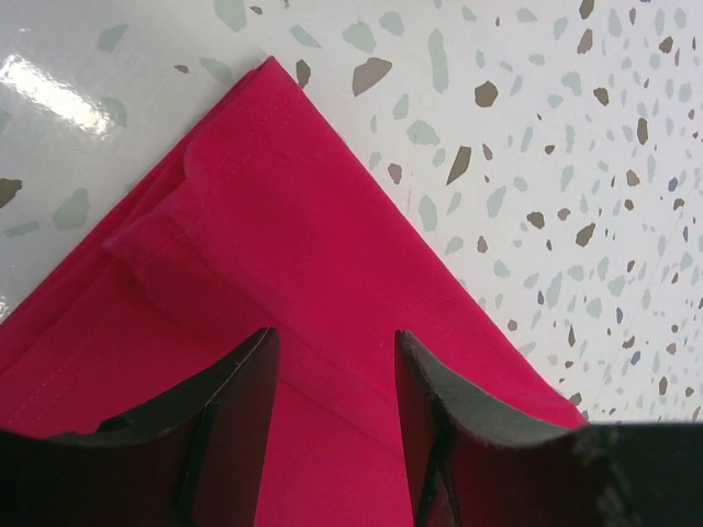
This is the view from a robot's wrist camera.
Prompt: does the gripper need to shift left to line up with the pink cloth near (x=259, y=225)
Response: Yes.

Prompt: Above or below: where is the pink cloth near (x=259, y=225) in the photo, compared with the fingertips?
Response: Above.

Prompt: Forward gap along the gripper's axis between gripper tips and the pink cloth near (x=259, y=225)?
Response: About 2.4in.

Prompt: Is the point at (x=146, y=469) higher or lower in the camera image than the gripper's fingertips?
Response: Lower.

